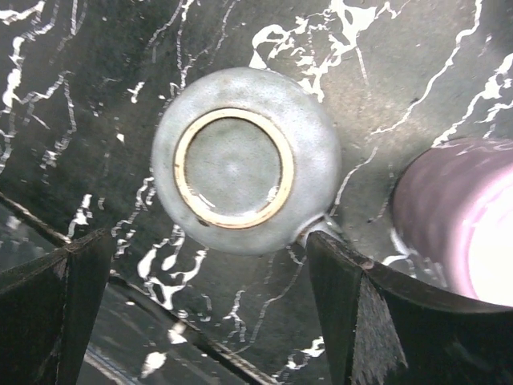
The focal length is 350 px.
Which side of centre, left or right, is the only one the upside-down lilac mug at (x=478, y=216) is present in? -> right
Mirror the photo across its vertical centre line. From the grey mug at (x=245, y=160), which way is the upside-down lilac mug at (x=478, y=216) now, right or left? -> left
